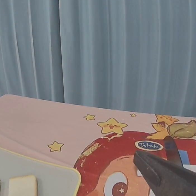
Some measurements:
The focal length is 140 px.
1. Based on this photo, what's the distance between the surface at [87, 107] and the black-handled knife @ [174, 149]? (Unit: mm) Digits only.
332
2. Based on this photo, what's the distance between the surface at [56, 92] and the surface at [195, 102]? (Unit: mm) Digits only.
988
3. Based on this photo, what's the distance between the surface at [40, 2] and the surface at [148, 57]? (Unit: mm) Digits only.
850
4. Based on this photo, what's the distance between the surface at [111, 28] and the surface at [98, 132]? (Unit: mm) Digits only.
729
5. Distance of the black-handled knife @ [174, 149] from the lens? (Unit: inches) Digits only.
9.8
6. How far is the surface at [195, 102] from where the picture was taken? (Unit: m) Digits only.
0.895
